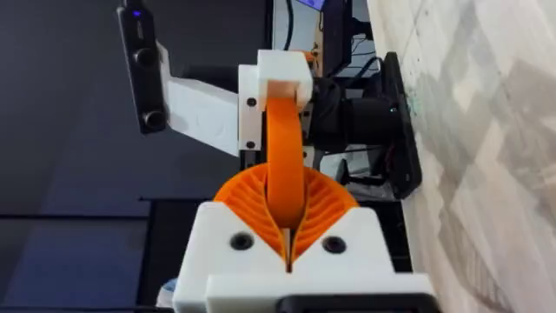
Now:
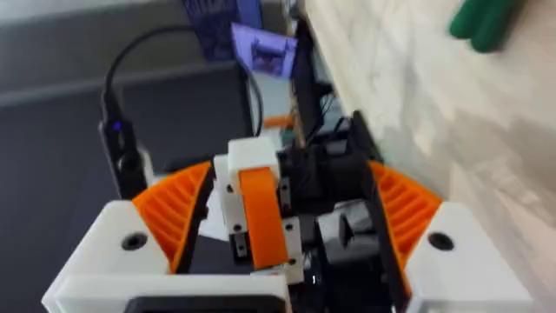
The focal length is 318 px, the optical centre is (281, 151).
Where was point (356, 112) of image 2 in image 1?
[390, 54]
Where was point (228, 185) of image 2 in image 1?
[251, 98]
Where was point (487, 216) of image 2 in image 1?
[515, 180]
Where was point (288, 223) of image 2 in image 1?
[304, 150]
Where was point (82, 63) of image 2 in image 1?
out of view
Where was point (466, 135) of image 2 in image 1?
[521, 92]
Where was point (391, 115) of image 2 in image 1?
[432, 61]
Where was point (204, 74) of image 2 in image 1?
out of view
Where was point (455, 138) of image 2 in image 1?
[505, 94]
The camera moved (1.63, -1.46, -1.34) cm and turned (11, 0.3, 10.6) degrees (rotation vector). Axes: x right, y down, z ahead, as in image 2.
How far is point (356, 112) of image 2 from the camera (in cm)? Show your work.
Match in image 1: (390, 54)
Lens distortion: small
With the camera's turn undone = (390, 54) rotated by (-11, -0.3, -10.6) degrees = (370, 100)
Disparity in x = 370 - 356 = 14 px
Pixels from centre = 370 - 281 = 89 px
Depth = (focal length * move right - pixels from centre * move ahead) / disparity = (318 * 1.63 - 89 * (-1.34)) / 14 = (518.34 - (-119.26)) / 14 = 637.6 / 14 = 45.5 cm
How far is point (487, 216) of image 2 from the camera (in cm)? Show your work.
Match in image 1: (515, 180)
Lens distortion: small
With the camera's turn undone = (515, 180) rotated by (-11, -0.3, -10.6) degrees = (525, 198)
Disparity in x = 525 - 487 = 38 px
Pixels from centre = 525 - 281 = 244 px
Depth = (focal length * move right - pixels from centre * move ahead) / disparity = (318 * 1.63 - 244 * (-1.34)) / 38 = (518.34 - (-326.96)) / 38 = 845.3 / 38 = 22.2 cm
